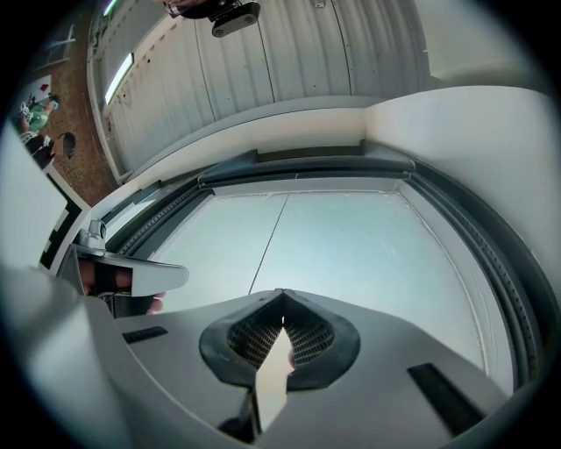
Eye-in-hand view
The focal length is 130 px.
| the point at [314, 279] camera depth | 8.1 inches |
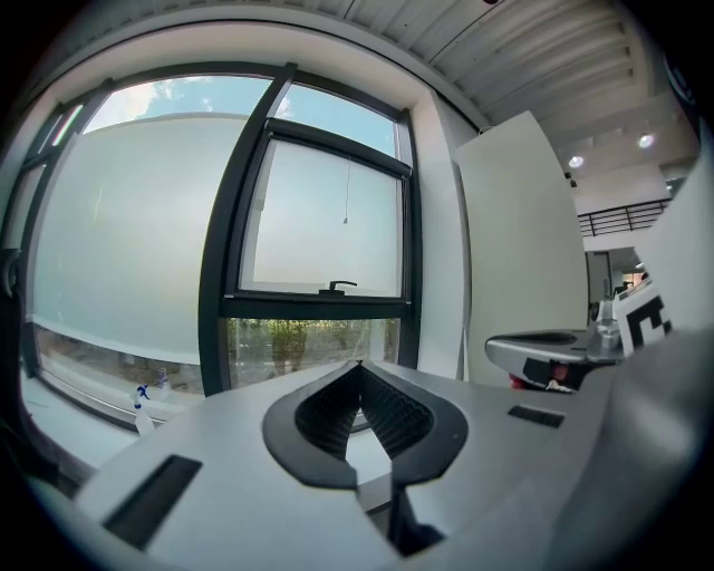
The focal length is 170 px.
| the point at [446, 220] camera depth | 29.0 inches |
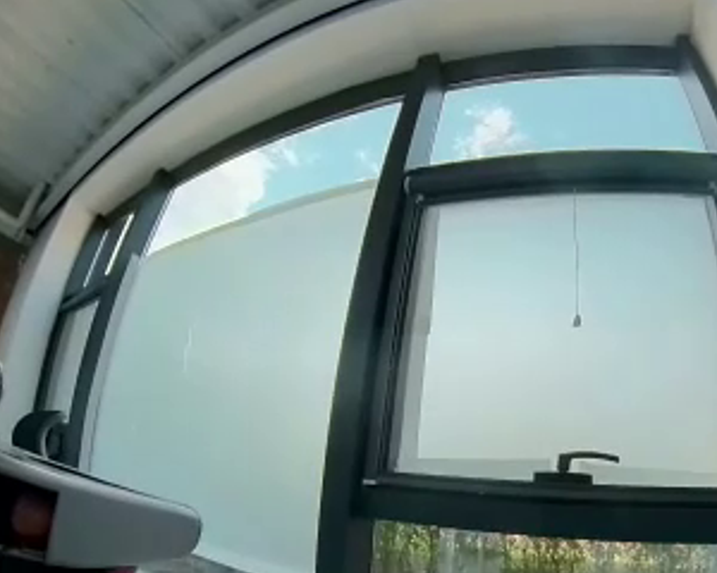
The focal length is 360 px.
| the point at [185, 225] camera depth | 75.4 inches |
